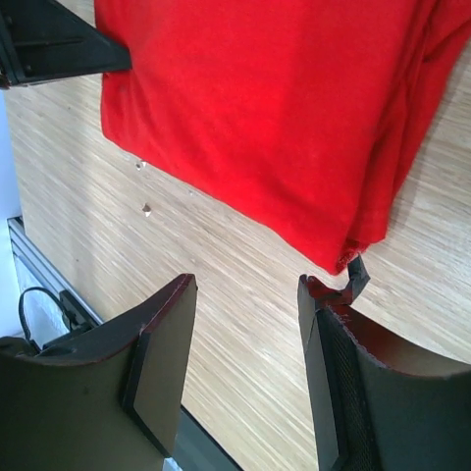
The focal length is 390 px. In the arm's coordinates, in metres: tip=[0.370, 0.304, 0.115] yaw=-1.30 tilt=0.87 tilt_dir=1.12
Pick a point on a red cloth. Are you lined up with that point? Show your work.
Red cloth: pixel (288, 107)
Where the gripper would land, going straight down: (342, 234)
Offset right in the image: about -0.036 m
Offset up in the image: about 0.063 m
Image right, in the arm's axes = (cos(yaw), sin(yaw)) = (cos(-1.30), sin(-1.30)) = (0.267, -0.964)
Image up, in the arm's axes = (-sin(yaw), cos(yaw)) = (0.964, 0.267)
Move = offset right * image right + offset up * image up = -0.036 * (0.267, -0.964) + 0.063 * (0.964, 0.267) = (0.051, 0.052) m
New position = tip + move = (0.370, 0.304) + (0.051, 0.052) = (0.421, 0.356) m
Length of the move = sqrt(0.051^2 + 0.052^2) = 0.073 m
Lined up (within 0.02 m)? 0.073 >= 0.02, so no
